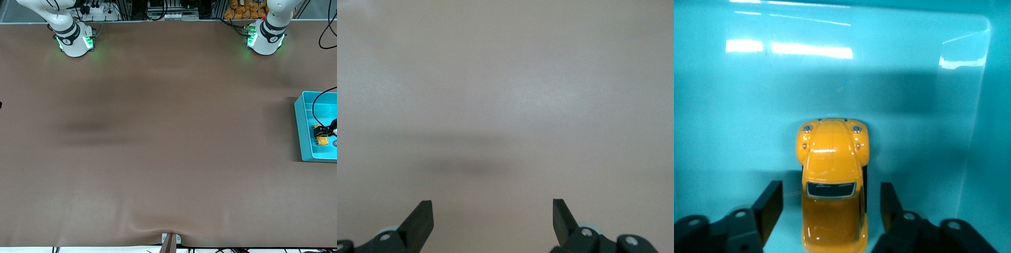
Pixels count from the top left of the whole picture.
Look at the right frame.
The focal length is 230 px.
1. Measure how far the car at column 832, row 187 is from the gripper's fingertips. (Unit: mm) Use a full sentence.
Right now, the car at column 832, row 187 is 33 mm from the gripper tips.
